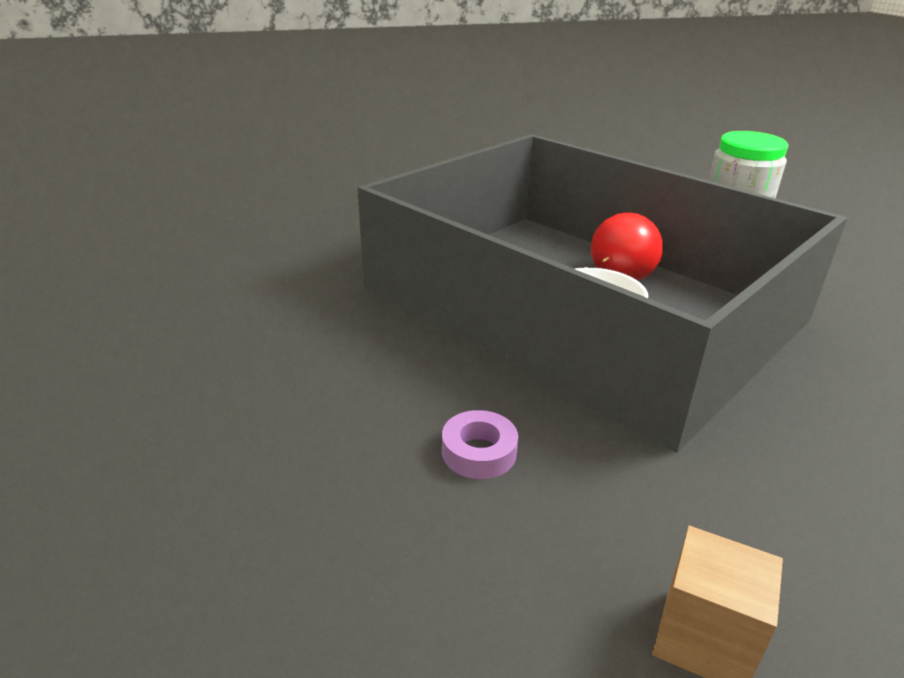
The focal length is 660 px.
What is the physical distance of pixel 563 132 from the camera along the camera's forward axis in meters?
1.329

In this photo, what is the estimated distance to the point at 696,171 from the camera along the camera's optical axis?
113.8 centimetres

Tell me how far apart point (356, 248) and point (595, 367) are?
40.8 centimetres

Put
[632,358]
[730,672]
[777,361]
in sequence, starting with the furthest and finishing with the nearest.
[777,361], [632,358], [730,672]

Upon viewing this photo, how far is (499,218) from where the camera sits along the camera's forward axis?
89.4 cm

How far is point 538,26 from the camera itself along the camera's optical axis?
2.626 meters

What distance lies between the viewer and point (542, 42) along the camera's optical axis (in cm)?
227.7

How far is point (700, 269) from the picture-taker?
779mm

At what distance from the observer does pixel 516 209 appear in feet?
2.998

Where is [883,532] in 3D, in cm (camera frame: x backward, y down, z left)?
(-47.0, 13.9, -30.9)

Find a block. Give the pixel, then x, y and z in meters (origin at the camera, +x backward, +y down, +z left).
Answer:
(719, 607), at (-0.347, 0.142, -0.142)

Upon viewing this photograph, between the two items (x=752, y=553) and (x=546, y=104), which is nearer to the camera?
(x=752, y=553)

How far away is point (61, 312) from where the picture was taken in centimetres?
70.7

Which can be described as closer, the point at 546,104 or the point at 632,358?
the point at 632,358

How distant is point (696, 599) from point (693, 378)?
0.191m

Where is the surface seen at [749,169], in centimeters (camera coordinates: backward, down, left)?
(-76.7, -19.7, -34.8)

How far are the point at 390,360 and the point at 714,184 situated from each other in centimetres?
41.0

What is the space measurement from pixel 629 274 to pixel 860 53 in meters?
2.071
